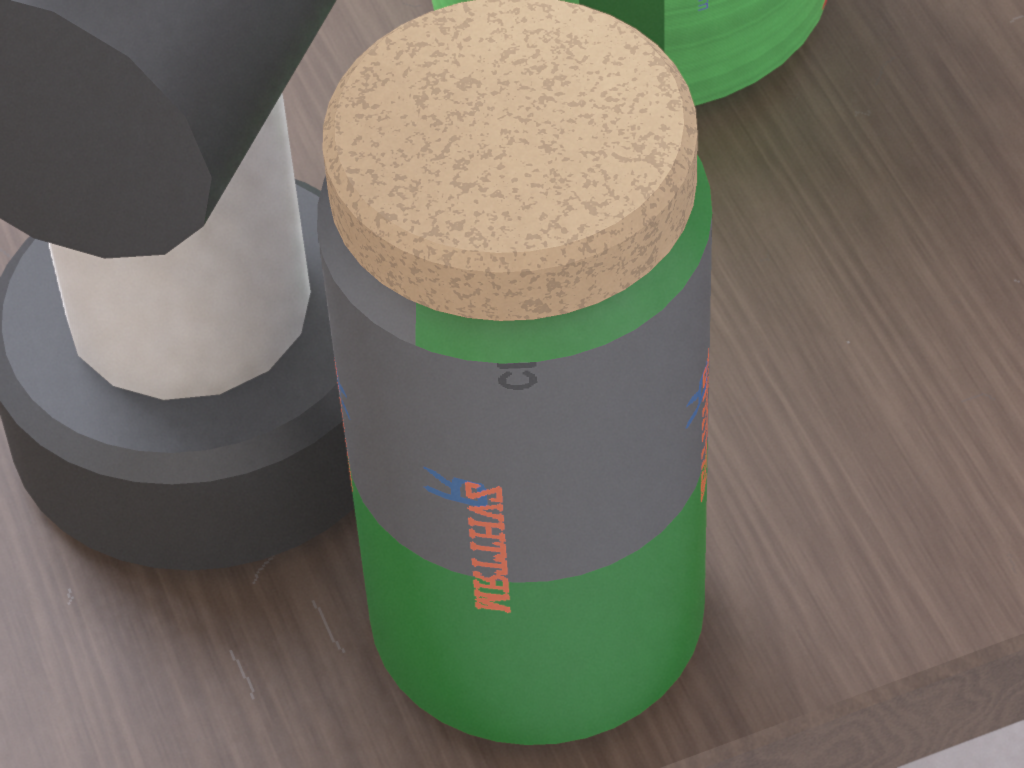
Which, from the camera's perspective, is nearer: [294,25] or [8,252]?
[294,25]

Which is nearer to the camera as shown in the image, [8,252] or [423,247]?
[423,247]

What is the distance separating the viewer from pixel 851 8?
2.148ft

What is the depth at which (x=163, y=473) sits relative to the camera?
0.544 m

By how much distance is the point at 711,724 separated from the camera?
54.5 cm

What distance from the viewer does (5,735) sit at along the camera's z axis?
549 millimetres

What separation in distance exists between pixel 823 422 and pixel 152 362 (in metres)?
0.132

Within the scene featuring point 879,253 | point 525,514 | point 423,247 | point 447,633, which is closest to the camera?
point 423,247

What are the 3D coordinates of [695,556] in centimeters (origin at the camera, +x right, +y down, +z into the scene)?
(3.2, 3.0, 52.4)

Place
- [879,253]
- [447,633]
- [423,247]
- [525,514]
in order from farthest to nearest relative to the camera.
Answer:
[879,253] → [447,633] → [525,514] → [423,247]

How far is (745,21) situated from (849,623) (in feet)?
0.437

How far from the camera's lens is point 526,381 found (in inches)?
17.93

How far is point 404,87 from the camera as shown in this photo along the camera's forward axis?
0.460 meters

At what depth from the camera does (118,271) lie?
52.5cm

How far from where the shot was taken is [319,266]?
56.9cm

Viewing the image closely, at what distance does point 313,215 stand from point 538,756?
0.113 meters

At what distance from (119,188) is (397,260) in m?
0.065

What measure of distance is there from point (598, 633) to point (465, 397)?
7.0 centimetres

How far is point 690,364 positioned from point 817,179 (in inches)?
6.12

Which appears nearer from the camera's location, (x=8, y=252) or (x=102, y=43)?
(x=102, y=43)

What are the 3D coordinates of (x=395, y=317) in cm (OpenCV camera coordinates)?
(-1.7, -1.0, 45.6)

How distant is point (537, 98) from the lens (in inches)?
18.01

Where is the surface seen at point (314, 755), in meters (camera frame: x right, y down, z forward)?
(-0.035, 0.066, 0.544)
